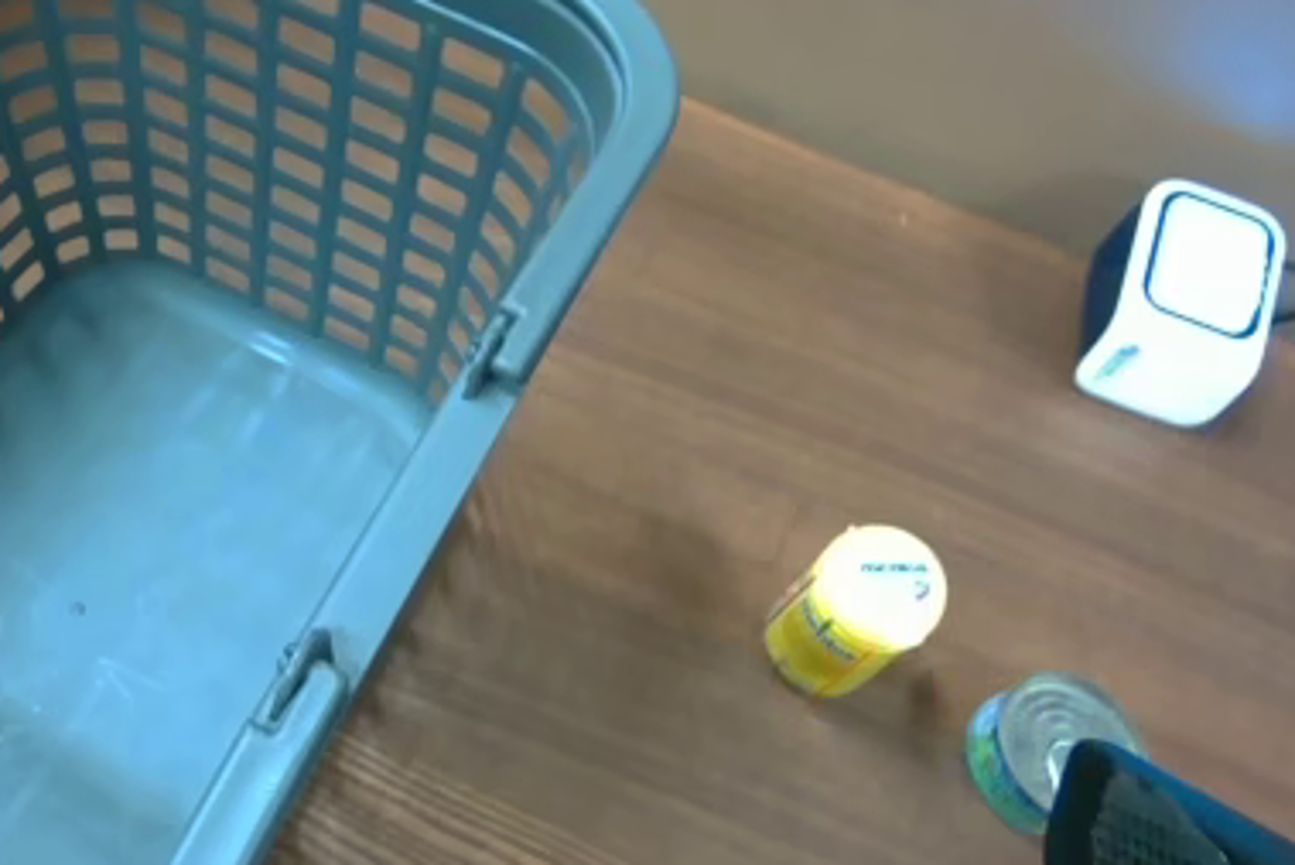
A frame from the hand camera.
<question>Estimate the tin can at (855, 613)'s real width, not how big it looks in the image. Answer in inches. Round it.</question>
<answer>2 inches.</answer>
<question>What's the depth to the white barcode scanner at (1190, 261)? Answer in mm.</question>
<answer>660 millimetres.</answer>
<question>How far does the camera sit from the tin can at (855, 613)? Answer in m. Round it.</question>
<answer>0.49 metres.</answer>
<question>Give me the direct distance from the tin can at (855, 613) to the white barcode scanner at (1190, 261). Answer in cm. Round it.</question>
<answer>36 centimetres.</answer>
